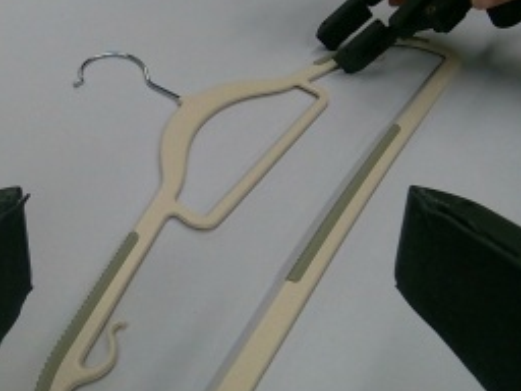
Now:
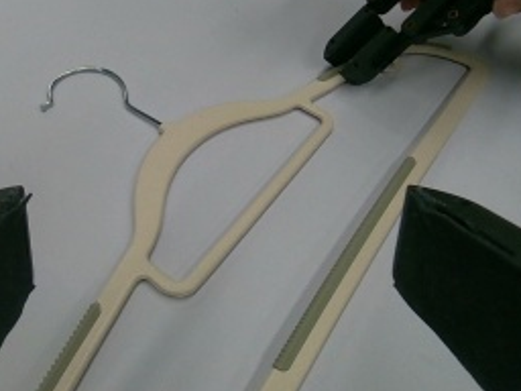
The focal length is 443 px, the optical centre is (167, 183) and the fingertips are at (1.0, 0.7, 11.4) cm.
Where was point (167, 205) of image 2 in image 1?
[189, 159]
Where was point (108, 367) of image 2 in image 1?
[146, 281]
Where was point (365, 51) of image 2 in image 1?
[355, 38]
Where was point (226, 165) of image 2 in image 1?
[238, 131]
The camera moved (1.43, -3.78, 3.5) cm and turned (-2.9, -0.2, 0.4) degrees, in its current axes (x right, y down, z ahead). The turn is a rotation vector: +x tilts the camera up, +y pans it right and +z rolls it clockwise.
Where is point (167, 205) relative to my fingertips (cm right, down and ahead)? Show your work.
Same point in image 1: (189, 159)
Lens distortion: small
Without the rotation = (189, 159) rotated by (2.9, 0.2, -0.4) degrees = (190, 136)
Parallax in y = 136 - 205 = -69 px
Pixels from centre = 136 - 183 = -47 px
Depth = (focal length × move down - pixels from centre × move ahead) / parallax = (443 × (-3.78) - (-47) × 3.5) / (-69) = (-1674.54 - (-164.5)) / (-69) = -1510.04 / (-69) = 21.9 cm
Right of the camera = (x - centre x) × depth / focal length = (167 - 167) × 21.9 / 443 = 0.0 cm
Down from the camera = (y - centre y) × depth / focal length = (205 - 183) × 21.9 / 443 = 1.1 cm
From the fingertips = (right, down, depth) - fingertips = (0.0, 1.1, 21.9) - (1.0, 0.7, 11.4) = (-1.0, 0.4, 10.5) cm
Between the fingers? no
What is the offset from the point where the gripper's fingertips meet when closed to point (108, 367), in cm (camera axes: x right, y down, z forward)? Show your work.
Same point in image 1: (146, 281)
Lens distortion: small
Without the rotation = (146, 281) rotated by (2.9, 0.2, -0.4) degrees = (148, 258)
Parallax in y = 258 - 367 = -109 px
Pixels from centre = 258 - 183 = 75 px
Depth = (focal length × move down - pixels from centre × move ahead) / parallax = (443 × (-3.78) - 75 × 3.5) / (-109) = (-1674.54 - 262.5) / (-109) = -1937.04 / (-109) = 17.8 cm
Right of the camera = (x - centre x) × depth / focal length = (108 - 167) × 17.8 / 443 = -2.4 cm
Down from the camera = (y - centre y) × depth / focal length = (367 - 183) × 17.8 / 443 = 7.4 cm
From the fingertips = (right, down, depth) - fingertips = (-2.4, 7.4, 17.8) - (1.0, 0.7, 11.4) = (-3.4, 6.7, 6.4) cm
Between the fingers? no
